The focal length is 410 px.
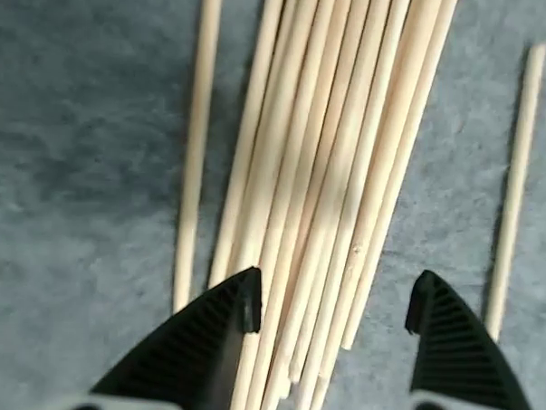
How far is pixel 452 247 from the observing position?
0.167 meters

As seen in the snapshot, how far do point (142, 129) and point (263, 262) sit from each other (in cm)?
6.3

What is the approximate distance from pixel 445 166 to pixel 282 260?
76 millimetres

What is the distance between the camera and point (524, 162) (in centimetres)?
16.5

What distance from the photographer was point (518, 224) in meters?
0.171

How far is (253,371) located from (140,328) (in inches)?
1.73

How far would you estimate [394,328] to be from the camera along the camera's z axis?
0.167 m

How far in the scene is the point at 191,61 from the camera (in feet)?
0.467

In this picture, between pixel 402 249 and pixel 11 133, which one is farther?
pixel 402 249

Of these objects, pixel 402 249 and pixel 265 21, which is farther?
pixel 402 249

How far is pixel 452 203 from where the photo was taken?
16.5cm

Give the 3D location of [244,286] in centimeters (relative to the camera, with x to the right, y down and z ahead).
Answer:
(-0.8, 2.3, 11.6)

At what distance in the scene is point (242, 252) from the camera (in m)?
0.147

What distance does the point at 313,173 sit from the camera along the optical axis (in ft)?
0.483

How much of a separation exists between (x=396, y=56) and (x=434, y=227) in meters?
0.069

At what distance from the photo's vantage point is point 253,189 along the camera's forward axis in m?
0.146

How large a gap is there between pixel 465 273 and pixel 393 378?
0.053 metres

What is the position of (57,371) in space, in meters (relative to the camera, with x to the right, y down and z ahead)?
(-0.076, 0.059, 0.149)

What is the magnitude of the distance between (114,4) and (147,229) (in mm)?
76

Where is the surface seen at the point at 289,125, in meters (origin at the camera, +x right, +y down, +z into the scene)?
(0.006, -0.028, 0.145)
